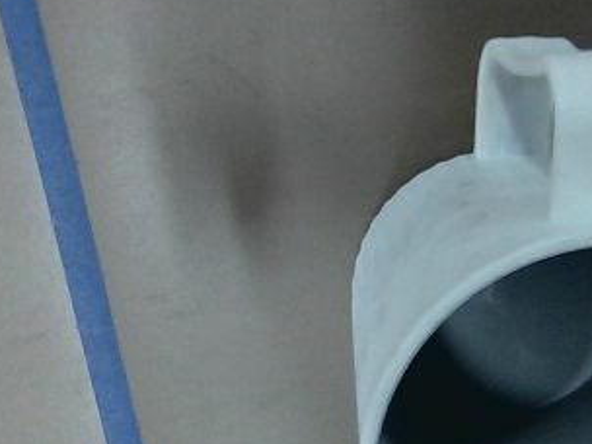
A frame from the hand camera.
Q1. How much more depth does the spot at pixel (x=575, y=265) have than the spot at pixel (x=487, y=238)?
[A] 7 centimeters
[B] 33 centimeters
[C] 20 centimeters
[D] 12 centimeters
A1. [A]

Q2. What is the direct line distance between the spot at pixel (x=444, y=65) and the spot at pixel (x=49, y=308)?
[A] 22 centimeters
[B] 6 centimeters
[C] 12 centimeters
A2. [C]

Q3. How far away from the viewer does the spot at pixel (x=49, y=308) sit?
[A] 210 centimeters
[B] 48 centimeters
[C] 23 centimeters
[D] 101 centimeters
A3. [C]

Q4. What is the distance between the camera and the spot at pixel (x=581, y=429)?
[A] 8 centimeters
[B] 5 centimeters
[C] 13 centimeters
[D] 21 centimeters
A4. [D]

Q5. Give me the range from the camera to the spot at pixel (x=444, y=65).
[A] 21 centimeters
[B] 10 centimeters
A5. [A]

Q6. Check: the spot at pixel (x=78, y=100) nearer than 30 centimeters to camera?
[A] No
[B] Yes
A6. [B]

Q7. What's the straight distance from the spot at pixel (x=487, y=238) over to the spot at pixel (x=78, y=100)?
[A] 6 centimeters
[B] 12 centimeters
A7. [B]

